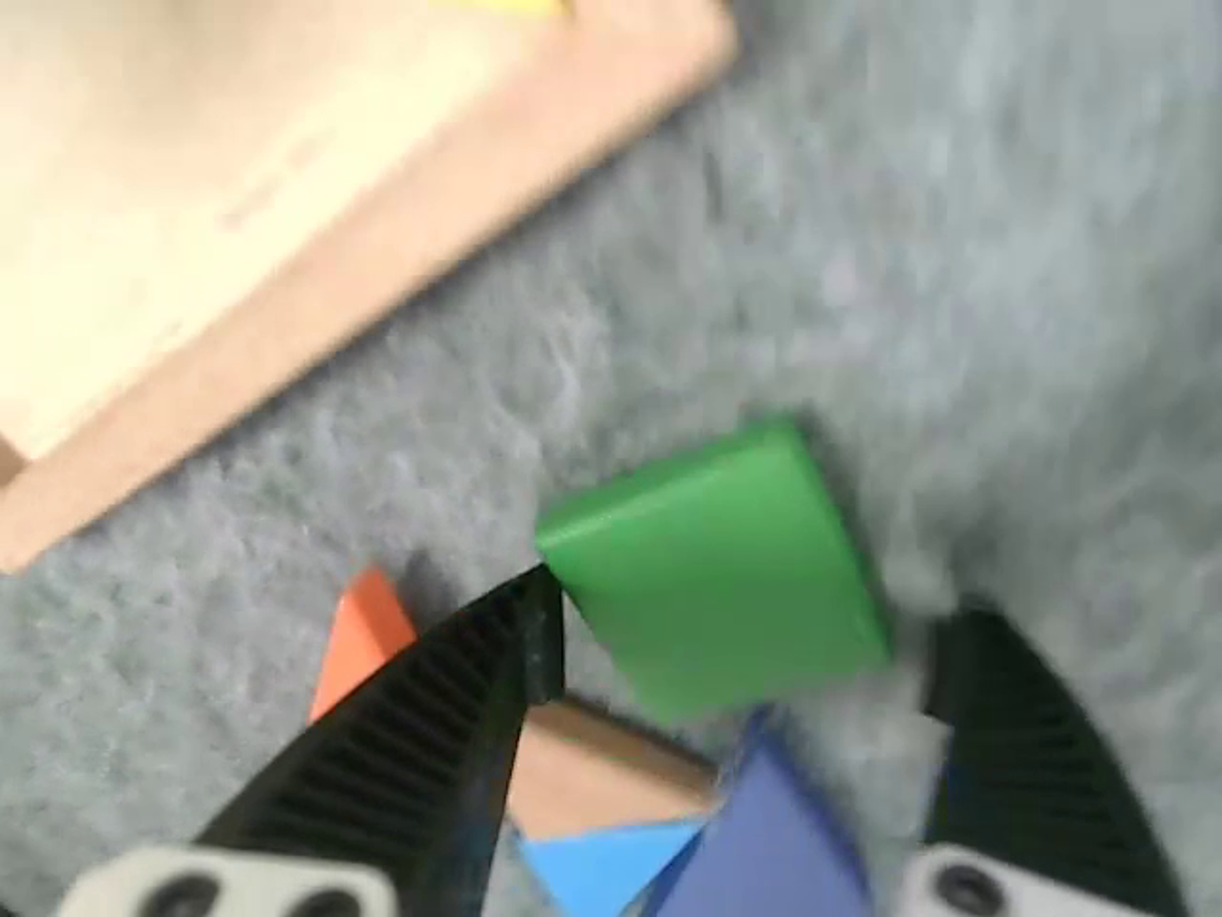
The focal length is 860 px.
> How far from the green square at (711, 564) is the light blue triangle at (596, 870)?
6.9 centimeters.
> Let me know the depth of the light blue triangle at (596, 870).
14.5 centimeters.
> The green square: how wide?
3.6 centimeters.
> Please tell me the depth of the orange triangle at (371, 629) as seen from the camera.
11.8 centimeters.
